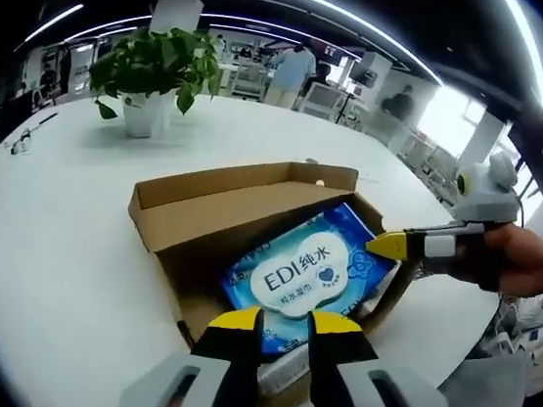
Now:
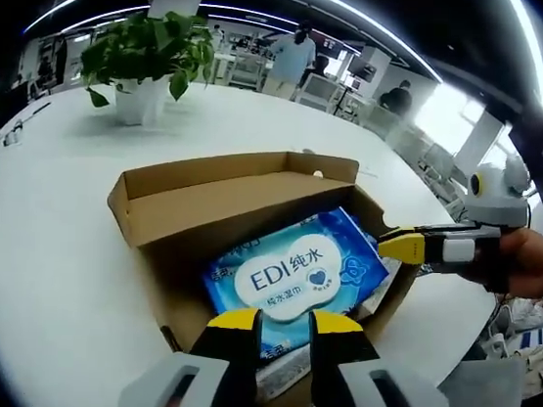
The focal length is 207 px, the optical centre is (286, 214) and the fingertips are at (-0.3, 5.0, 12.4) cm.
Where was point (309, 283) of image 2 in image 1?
[319, 280]
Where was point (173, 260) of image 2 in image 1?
[189, 264]
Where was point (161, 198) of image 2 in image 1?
[174, 207]
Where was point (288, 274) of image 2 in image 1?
[298, 273]
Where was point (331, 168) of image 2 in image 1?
[331, 177]
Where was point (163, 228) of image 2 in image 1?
[178, 235]
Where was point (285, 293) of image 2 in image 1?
[296, 292]
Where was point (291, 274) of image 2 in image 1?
[301, 273]
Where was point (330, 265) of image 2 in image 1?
[337, 261]
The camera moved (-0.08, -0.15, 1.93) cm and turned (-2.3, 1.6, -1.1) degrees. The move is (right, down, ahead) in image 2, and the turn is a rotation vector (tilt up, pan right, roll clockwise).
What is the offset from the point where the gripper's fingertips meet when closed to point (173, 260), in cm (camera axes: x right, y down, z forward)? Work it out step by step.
Match in image 1: (189, 264)
Lens distortion: too large to triangulate
Depth ≈ 15.7 cm
Right of the camera ≈ -9.8 cm
Down from the camera ≈ 4.0 cm
From the fingertips = (right, down, depth) - fingertips = (-9.8, 4.0, 15.7) - (-0.3, 5.0, 12.4) = (-9.5, -1.0, 3.3) cm
Between the fingers? no
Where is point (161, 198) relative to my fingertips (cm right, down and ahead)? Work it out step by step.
Match in image 1: (174, 207)
Lens distortion: too large to triangulate
Depth ≈ 22.3 cm
Right of the camera ≈ -15.5 cm
Down from the camera ≈ -2.1 cm
From the fingertips = (right, down, depth) - fingertips = (-15.5, -2.1, 22.3) - (-0.3, 5.0, 12.4) = (-15.2, -7.1, 9.9) cm
Between the fingers? no
